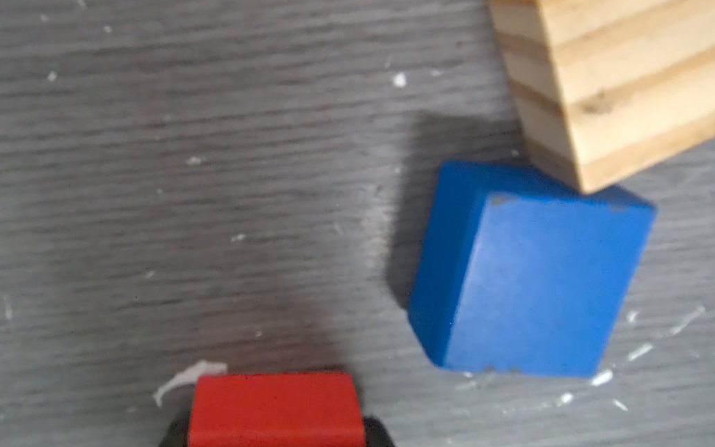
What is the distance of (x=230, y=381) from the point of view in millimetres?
90

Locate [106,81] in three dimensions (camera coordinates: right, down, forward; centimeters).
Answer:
(-3.9, -2.1, 6.6)

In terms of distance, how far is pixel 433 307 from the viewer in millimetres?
84

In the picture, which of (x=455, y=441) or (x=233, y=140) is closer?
(x=233, y=140)

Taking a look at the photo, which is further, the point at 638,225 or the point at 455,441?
the point at 455,441

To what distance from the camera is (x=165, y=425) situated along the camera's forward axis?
0.09 meters

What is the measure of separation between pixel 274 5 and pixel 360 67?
0.02m

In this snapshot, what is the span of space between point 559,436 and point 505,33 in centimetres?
8.6

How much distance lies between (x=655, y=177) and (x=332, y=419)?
0.235 ft

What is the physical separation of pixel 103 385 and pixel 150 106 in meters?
0.05

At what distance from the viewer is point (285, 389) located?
0.09 m

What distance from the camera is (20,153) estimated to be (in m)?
0.07

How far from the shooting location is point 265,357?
92 mm

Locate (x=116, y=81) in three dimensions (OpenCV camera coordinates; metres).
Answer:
(-0.037, -0.021, 0.066)

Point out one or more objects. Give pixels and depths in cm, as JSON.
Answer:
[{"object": "blue square block", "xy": [528, 276], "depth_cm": 8.0}, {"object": "plain cube", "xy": [635, 35], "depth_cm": 6.8}]

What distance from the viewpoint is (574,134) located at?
0.238ft

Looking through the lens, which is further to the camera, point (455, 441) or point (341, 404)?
point (455, 441)

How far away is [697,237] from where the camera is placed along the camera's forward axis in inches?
4.12
